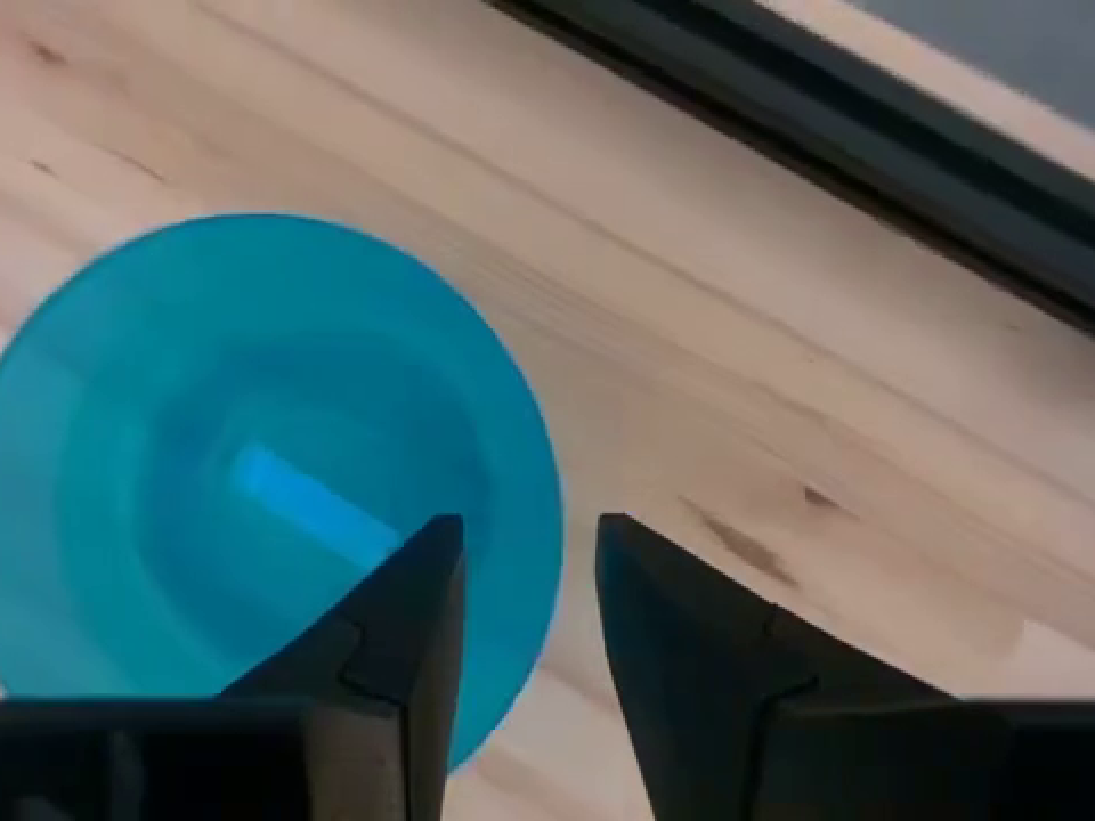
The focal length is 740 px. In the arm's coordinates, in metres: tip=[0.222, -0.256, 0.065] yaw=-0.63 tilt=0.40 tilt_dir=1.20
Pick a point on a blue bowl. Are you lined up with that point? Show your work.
Blue bowl: at (256, 400)
Spot straight below the gripper: (548, 498)
Error right in the image ≈ -0.074 m
Error up in the image ≈ 0.023 m
Image right, in the arm's axes = (cos(yaw), sin(yaw)) = (cos(-0.63), sin(-0.63)) = (0.808, -0.589)
Image up, in the arm's axes = (-sin(yaw), cos(yaw)) = (0.589, 0.808)
Move = error right × image right + error up × image up = -0.074 × (0.808, -0.589) + 0.023 × (0.589, 0.808) = (-0.046, 0.062) m
Target = tip + move = (0.222, -0.256) + (-0.046, 0.062) = (0.176, -0.194) m
Length of the move = √((-0.046)² + 0.062²) = 0.077 m
Lined up (within 0.02 m)? 0.077 ≥ 0.02, so no
